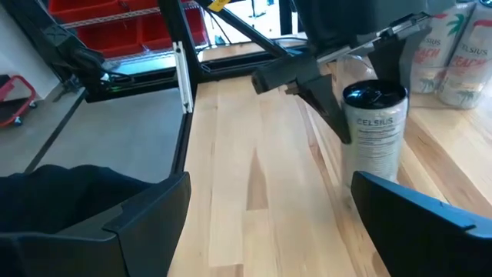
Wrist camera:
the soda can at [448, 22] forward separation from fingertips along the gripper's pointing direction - 30.4 cm
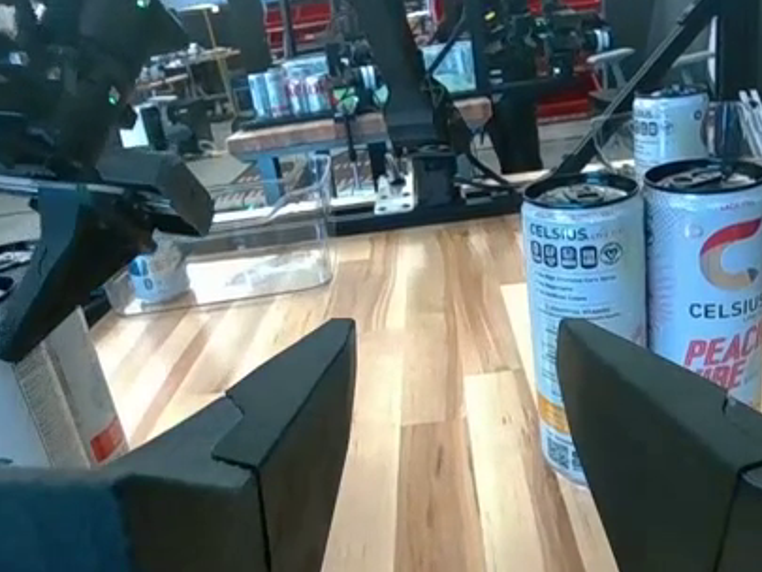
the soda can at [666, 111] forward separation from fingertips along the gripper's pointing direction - 38.1 cm
